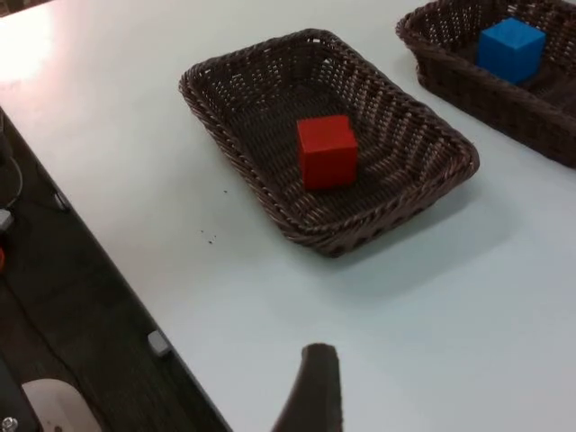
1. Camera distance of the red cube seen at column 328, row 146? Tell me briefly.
The camera is 0.501 meters from the red cube seen at column 328, row 146.
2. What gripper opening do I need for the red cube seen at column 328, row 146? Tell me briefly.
Just about 0.053 meters.
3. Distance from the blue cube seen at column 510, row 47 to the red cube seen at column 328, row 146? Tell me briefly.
About 0.246 meters, straight-line.
